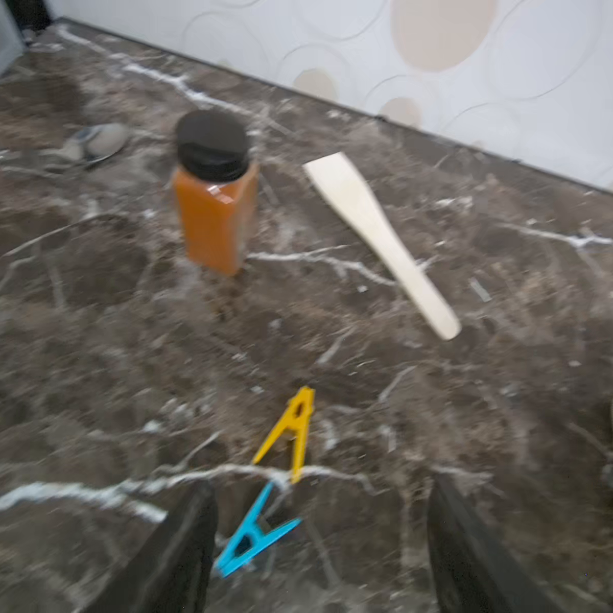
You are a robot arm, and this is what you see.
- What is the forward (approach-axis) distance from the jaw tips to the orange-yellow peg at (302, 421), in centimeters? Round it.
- 11 cm along the approach axis.
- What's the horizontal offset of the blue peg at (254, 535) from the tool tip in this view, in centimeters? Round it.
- Close to 4 cm to the left.
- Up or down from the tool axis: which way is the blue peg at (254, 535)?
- To aim directly at the blue peg at (254, 535), the end effector must shift, in its own frame, down.
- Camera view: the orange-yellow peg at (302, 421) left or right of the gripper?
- Hmm, left.
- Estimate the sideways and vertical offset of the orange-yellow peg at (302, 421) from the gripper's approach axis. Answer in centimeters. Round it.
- You'd move 1 cm to the left and 9 cm down.
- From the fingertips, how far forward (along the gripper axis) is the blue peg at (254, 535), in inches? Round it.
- Approximately 2 in.
